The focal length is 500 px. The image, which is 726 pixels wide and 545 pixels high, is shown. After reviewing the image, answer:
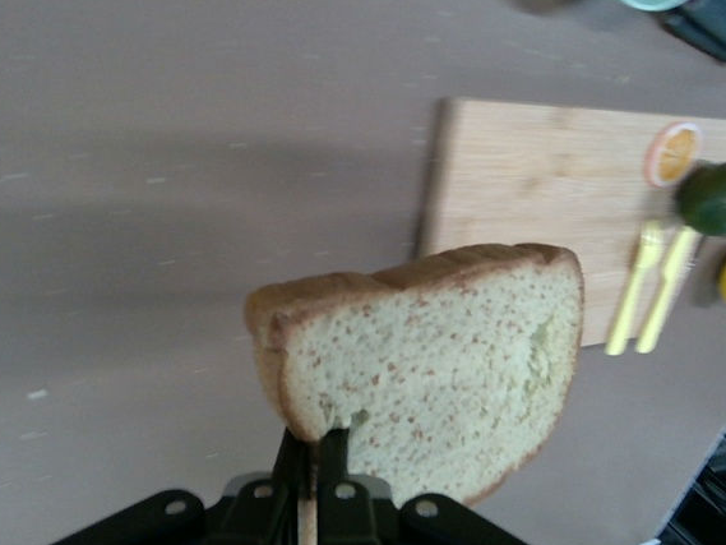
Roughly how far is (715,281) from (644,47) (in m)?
0.332

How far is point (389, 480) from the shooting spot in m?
0.170

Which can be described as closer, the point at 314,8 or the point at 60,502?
the point at 314,8

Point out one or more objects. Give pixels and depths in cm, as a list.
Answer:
- slice (438, 364): 16.6 cm

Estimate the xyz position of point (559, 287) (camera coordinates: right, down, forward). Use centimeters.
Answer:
(7.6, 0.6, 19.3)

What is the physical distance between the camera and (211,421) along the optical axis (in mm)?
403

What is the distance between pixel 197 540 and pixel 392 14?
12.26 inches

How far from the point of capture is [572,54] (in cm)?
37.9

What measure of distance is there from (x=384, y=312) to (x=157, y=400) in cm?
29.3

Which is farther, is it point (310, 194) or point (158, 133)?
point (310, 194)

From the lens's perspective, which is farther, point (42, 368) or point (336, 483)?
point (42, 368)

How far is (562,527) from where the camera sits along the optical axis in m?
0.737

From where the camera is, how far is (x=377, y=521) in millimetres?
112

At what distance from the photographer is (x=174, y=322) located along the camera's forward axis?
13.82 inches

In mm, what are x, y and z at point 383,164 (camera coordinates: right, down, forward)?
(15, -79, 360)

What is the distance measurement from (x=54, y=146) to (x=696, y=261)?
62.3 centimetres

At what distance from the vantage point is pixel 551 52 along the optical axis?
1.220 feet

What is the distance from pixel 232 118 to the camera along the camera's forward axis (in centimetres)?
30.6
